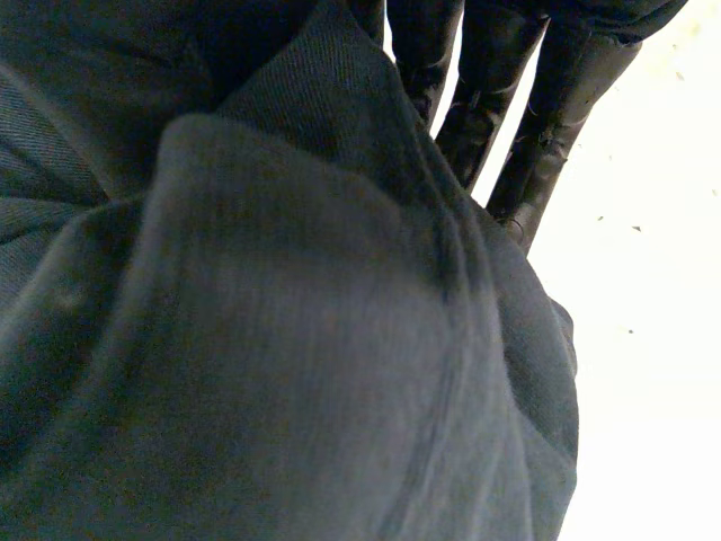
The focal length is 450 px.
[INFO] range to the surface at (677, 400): 47.2cm
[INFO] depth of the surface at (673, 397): 47.3cm
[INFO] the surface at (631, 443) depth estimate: 46.9cm
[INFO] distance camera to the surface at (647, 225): 49.5cm
